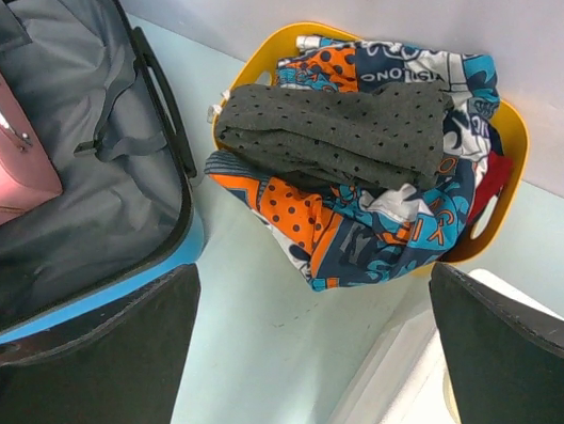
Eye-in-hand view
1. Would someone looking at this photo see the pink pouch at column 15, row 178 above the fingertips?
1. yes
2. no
1
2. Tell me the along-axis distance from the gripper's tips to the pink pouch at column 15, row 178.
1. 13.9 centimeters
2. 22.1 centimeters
2
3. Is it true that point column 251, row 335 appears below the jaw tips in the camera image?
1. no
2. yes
2
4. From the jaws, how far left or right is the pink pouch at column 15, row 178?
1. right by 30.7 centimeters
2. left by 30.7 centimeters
2
